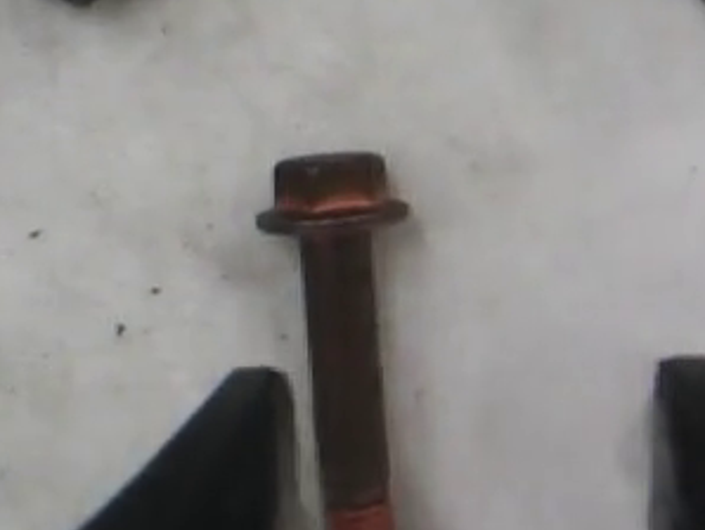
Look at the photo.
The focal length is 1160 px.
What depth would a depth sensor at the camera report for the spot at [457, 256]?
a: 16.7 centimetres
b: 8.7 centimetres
a
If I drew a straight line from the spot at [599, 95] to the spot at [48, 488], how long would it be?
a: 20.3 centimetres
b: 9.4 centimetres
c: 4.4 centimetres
b
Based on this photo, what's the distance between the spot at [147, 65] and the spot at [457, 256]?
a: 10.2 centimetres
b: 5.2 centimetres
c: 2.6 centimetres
b
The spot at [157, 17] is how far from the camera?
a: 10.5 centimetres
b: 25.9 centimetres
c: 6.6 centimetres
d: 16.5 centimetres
d
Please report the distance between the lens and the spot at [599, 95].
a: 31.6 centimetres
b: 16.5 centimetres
b
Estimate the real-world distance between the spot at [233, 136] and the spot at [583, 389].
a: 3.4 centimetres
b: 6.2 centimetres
b
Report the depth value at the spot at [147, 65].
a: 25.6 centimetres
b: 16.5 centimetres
b
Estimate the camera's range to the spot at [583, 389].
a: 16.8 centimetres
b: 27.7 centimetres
a
